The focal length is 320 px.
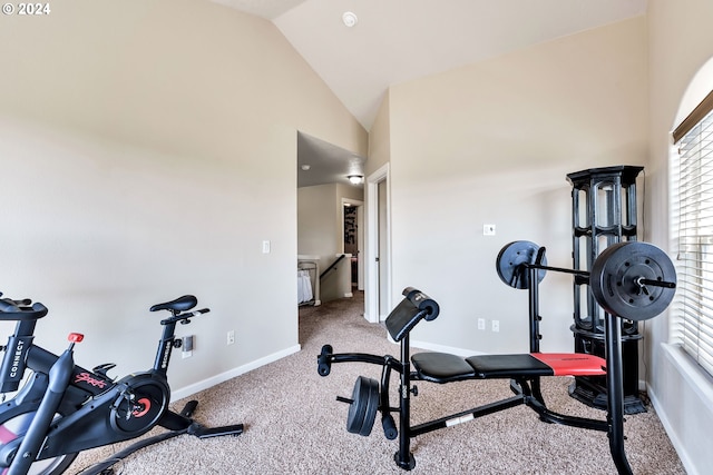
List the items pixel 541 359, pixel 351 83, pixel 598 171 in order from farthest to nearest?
pixel 351 83, pixel 598 171, pixel 541 359

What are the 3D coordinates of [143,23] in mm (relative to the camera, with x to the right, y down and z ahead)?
(-1447, -1451, 2148)

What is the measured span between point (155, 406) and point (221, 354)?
932 millimetres

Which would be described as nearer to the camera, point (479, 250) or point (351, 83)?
point (479, 250)

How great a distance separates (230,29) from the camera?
2.69 m

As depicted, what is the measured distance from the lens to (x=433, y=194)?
327 centimetres

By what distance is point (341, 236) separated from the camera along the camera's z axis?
20.6 feet

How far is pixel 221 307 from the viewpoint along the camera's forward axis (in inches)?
102

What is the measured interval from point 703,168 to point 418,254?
6.95ft

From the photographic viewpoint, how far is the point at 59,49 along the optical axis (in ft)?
5.90

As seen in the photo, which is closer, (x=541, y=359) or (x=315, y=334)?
(x=541, y=359)

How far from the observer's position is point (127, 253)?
6.74 ft

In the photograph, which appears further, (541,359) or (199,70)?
(199,70)

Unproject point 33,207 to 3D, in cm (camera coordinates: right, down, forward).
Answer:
(-174, -16, 171)

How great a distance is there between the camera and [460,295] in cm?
312

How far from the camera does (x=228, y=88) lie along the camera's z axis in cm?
266

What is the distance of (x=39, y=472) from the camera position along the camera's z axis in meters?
1.58

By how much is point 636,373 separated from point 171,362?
10.6ft

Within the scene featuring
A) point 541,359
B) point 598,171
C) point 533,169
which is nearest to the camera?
point 541,359

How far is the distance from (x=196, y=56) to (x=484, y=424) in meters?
3.30

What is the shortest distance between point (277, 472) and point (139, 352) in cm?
124

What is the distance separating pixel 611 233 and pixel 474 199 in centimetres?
113

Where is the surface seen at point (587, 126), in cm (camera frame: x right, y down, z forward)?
(188, -91, 258)
